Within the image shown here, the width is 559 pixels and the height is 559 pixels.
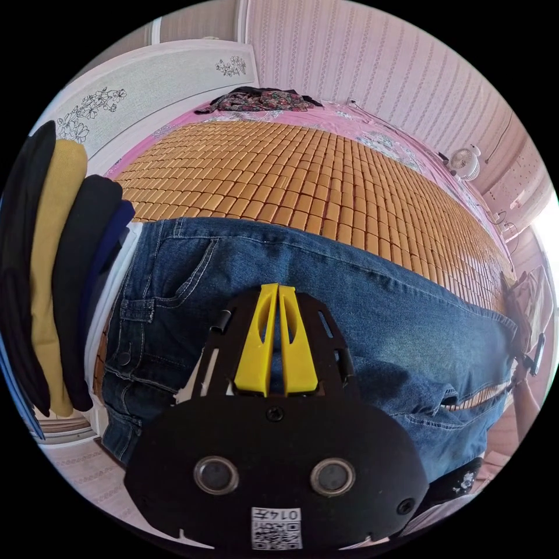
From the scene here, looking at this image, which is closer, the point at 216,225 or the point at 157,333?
the point at 157,333

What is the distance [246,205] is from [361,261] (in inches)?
7.49

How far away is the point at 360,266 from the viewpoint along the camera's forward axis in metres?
0.20

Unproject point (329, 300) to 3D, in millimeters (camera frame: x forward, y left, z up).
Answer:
(178, -53, -18)

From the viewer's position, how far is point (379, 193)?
0.926ft

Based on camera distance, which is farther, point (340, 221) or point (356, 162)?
point (356, 162)

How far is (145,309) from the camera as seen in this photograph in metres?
0.15

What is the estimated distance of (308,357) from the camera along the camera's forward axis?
7.1 cm

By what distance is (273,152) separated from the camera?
1.009 ft

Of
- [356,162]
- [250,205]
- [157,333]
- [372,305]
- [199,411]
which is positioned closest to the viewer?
[199,411]

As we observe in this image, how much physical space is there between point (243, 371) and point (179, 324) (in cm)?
12.0

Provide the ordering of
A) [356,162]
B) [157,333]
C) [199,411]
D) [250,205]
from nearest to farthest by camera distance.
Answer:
[199,411]
[157,333]
[250,205]
[356,162]

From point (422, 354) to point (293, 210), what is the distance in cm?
28.5

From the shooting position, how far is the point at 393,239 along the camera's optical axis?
0.24 meters

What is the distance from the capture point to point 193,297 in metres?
0.15

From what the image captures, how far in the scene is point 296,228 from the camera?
22.6 centimetres

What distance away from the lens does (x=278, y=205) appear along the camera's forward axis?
241mm

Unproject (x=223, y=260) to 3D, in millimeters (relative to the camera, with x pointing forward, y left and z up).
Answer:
(170, 64, 26)

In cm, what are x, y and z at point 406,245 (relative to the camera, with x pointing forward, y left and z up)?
(24.1, -22.4, 7.1)

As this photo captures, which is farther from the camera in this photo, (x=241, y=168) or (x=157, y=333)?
(x=241, y=168)

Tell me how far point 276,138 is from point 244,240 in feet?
1.26

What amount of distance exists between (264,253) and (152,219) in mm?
226

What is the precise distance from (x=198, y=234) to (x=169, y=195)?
167 millimetres
